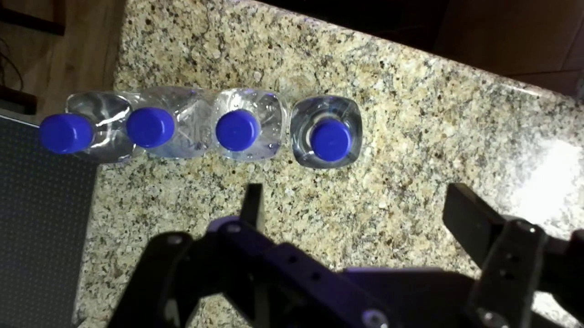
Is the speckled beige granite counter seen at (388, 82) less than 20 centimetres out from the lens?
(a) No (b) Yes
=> (a)
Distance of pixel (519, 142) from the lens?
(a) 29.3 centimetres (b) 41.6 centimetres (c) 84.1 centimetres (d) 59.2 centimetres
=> (b)
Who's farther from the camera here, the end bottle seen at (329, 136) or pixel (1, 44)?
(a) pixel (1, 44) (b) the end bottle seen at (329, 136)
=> (a)
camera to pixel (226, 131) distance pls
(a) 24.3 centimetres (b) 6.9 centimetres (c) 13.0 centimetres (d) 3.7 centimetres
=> (a)
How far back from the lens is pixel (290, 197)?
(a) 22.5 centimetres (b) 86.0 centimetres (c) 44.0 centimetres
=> (c)
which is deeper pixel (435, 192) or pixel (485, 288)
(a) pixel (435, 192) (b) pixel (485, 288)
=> (a)
